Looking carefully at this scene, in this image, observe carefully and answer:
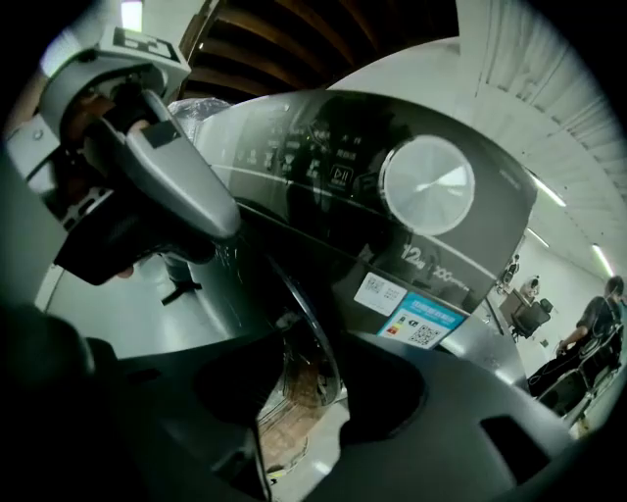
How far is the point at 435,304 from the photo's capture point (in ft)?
0.34

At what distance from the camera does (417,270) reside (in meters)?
0.10

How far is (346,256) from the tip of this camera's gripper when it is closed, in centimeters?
6.8

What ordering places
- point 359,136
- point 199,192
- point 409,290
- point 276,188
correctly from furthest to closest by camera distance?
point 276,188
point 409,290
point 359,136
point 199,192

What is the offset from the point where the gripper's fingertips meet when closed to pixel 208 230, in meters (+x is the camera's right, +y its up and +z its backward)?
(-0.050, 0.067, 0.036)

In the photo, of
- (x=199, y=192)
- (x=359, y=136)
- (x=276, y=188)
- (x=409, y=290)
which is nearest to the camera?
(x=199, y=192)

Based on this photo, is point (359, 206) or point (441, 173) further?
point (359, 206)

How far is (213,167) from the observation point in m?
0.19

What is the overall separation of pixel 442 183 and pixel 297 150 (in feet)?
0.38

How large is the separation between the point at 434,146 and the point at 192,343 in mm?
970

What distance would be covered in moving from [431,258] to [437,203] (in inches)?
1.74

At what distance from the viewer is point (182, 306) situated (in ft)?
2.23

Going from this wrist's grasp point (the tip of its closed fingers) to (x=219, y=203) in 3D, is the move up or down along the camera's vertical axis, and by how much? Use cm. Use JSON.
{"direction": "up", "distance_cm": 8.1}

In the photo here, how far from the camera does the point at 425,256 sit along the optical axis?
0.10m

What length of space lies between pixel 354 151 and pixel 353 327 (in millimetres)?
166

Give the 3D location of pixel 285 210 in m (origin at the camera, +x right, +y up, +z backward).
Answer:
(-0.027, 0.046, -0.144)

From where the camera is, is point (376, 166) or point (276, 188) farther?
point (276, 188)

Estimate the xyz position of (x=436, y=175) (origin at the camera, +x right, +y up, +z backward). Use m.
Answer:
(0.074, 0.048, -0.067)

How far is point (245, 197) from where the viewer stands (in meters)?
0.17

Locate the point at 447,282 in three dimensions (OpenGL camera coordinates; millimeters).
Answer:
(109, -22, -95)

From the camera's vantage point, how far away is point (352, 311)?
14.3 centimetres

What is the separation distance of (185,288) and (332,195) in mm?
1089

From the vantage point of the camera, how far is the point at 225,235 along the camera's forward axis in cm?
7.7

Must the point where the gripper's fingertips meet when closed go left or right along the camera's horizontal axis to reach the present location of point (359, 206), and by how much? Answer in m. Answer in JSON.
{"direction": "right", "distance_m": 0.043}

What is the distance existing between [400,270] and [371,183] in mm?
71

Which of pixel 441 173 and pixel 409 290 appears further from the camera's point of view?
pixel 409 290

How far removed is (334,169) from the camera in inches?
4.27
